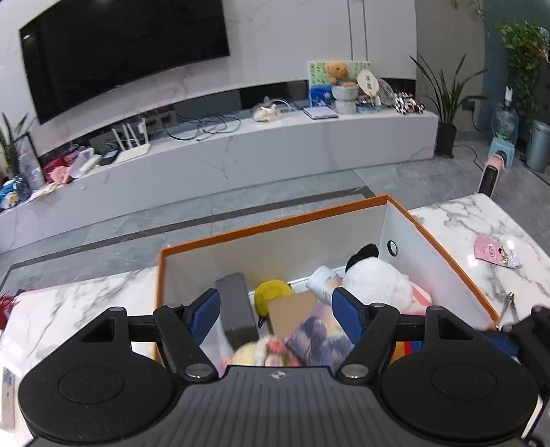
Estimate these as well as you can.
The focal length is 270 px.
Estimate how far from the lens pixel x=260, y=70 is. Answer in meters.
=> 1.28 meters.
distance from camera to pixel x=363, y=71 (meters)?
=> 1.31 meters.
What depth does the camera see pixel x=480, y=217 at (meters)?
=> 0.43 meters.
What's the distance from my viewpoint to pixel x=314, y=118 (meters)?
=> 1.30 meters.
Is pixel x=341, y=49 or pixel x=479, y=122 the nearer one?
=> Pixel x=341, y=49.
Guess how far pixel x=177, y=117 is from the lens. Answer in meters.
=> 1.37 meters.
